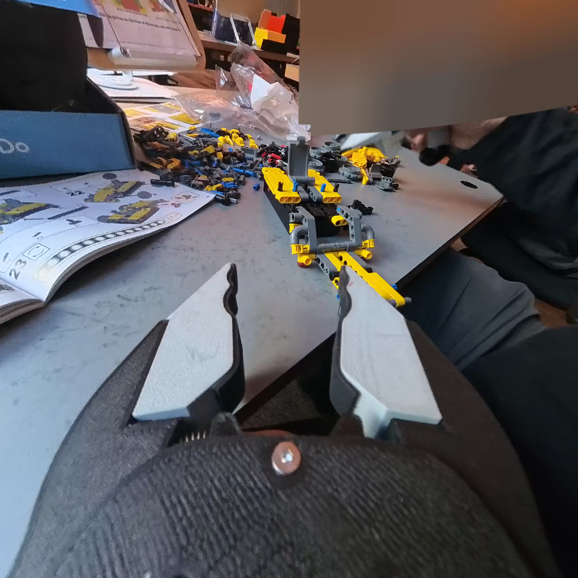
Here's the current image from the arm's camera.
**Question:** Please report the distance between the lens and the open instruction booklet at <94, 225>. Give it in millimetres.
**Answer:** Maybe 189mm.

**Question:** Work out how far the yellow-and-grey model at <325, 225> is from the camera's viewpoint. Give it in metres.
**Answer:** The camera is 0.246m from the yellow-and-grey model at <325, 225>.

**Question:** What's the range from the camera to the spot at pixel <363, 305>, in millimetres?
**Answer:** 99mm.

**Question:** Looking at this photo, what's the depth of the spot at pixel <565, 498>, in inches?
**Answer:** Maybe 4.9in.

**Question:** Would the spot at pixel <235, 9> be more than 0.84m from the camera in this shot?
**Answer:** yes

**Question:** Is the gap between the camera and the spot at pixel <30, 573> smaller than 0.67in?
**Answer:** no

